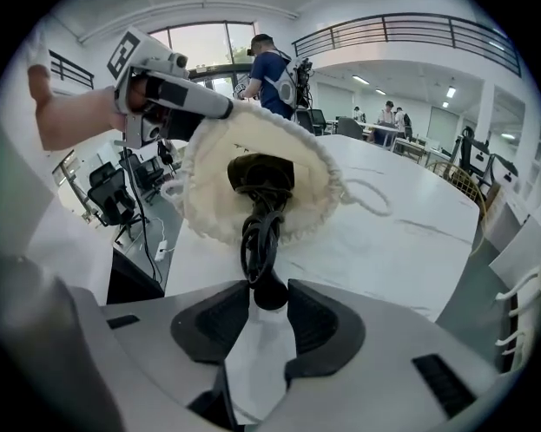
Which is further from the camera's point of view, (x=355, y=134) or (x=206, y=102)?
(x=355, y=134)

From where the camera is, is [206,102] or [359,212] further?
[359,212]

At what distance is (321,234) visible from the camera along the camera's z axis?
0.17 m

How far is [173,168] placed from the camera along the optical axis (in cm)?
320.5

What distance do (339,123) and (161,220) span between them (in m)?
3.10

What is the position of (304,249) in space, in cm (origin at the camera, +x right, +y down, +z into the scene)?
(4.1, 4.0, 15.3)

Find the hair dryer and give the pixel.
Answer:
(261,177)

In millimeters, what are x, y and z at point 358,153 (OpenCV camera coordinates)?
(294, -208, 369)

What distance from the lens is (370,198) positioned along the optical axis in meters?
0.20

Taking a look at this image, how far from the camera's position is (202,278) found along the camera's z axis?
13.9 cm

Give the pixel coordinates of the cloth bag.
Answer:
[207,199]

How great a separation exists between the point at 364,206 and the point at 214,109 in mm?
239

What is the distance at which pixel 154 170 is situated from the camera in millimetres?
2204

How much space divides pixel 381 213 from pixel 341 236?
0.09m

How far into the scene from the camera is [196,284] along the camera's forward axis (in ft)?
0.44

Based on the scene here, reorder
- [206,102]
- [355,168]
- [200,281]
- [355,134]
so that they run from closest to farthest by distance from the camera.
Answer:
[206,102]
[200,281]
[355,168]
[355,134]

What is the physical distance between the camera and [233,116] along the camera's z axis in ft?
0.41

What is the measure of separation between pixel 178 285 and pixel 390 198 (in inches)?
14.33

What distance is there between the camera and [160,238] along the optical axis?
4.500 ft
